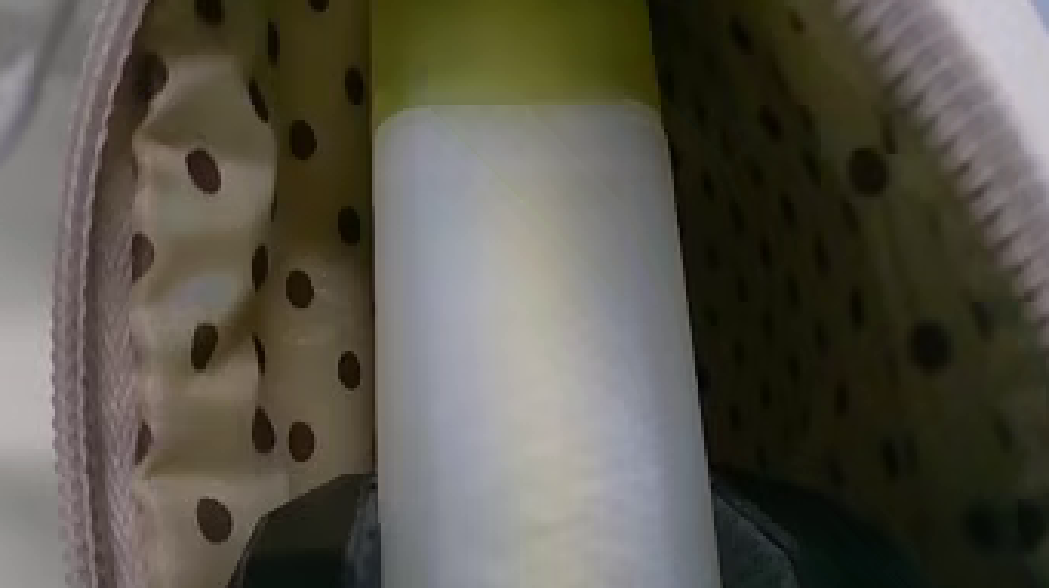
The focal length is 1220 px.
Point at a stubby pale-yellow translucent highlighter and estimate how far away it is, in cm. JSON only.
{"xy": [533, 478], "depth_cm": 8.2}
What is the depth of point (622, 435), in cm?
8.2
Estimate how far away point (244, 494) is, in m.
0.104
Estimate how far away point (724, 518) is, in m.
0.085
